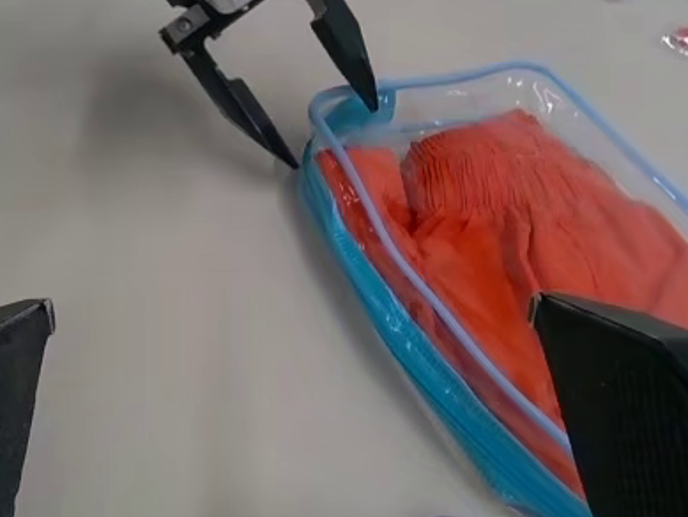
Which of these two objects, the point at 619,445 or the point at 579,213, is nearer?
the point at 619,445

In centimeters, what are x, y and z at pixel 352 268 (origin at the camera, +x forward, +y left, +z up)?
(27.9, -0.3, -0.3)

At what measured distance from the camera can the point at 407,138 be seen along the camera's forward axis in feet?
1.266

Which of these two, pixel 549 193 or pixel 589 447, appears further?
pixel 549 193

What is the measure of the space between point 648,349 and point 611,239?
0.269 m

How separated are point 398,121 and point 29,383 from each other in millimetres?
315

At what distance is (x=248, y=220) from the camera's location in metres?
0.323

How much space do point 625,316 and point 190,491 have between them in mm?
174

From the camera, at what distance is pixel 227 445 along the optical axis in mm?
241

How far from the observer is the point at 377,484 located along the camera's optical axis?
24.4cm

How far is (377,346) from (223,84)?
0.131 meters

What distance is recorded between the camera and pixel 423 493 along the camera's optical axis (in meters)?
0.246

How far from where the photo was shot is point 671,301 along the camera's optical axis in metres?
0.326

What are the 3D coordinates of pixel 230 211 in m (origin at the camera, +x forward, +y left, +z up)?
(0.324, 0.053, 0.022)

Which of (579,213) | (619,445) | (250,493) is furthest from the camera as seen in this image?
(579,213)

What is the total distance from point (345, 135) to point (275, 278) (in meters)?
0.092

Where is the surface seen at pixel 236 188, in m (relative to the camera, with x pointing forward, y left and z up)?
(0.336, 0.053, 0.034)

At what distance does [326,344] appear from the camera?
28.3 centimetres

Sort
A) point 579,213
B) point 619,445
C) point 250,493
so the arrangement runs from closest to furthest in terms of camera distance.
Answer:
1. point 619,445
2. point 250,493
3. point 579,213

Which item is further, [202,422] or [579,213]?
[579,213]

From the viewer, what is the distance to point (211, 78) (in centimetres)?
30.2

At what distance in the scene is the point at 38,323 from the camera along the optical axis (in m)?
0.095

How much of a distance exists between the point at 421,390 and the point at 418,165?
0.116 metres
